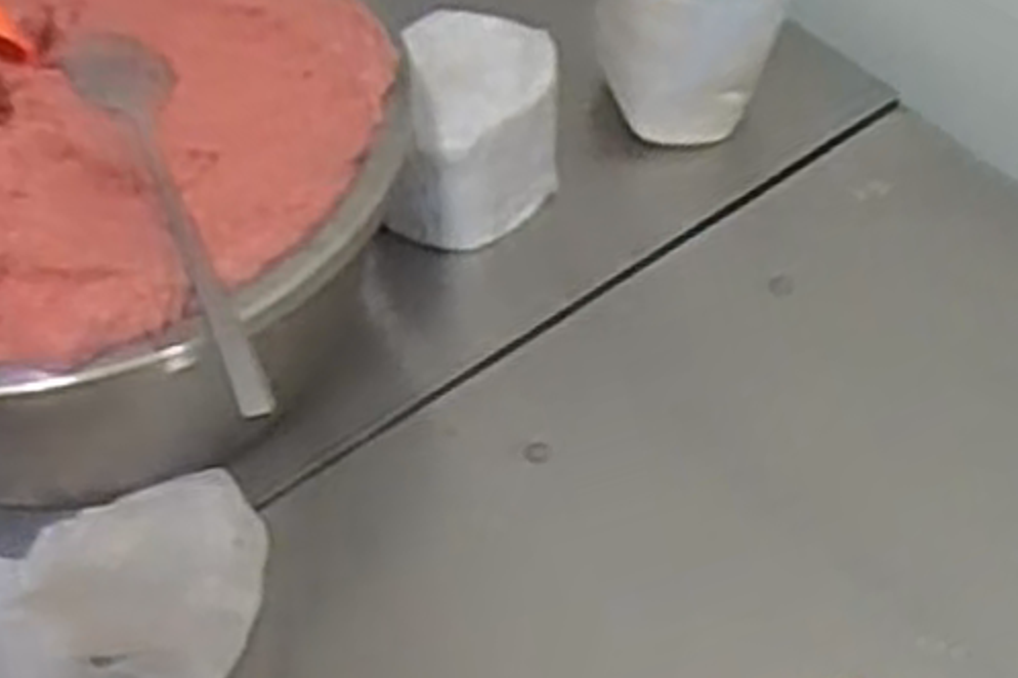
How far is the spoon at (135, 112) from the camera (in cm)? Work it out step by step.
Edges: (76, 35), (274, 412)
True size parallel to the image plane ≈ 14.6 cm
Size in pixels = sqrt((274 - 76)^2 + (412 - 35)^2) = 426 px
Focal length ≈ 1530 px
Distance from the camera = focal length * true size / size in pixels = 1530 * 14.6 / 426 = 52.4 cm
